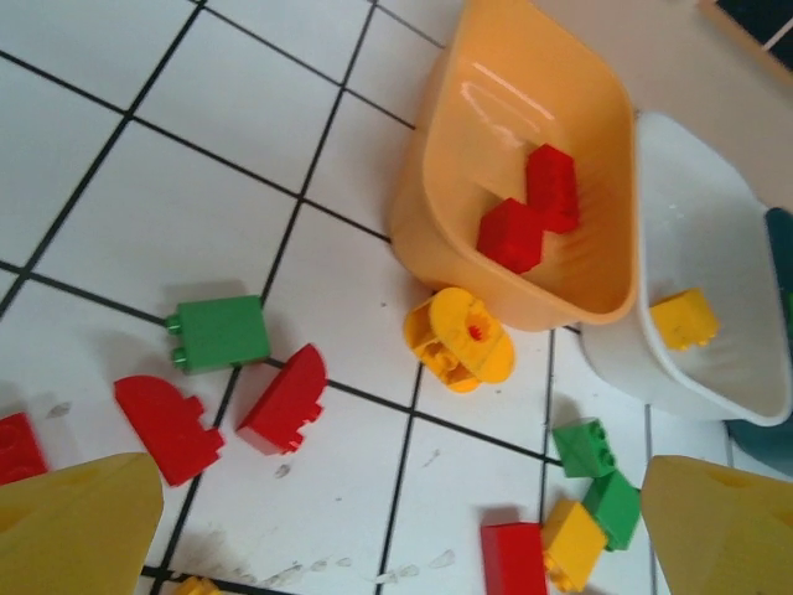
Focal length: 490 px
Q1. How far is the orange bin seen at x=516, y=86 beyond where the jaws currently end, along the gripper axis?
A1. roughly 38.3 centimeters

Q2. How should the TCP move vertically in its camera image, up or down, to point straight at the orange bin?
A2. up

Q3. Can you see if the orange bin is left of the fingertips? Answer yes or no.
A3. no

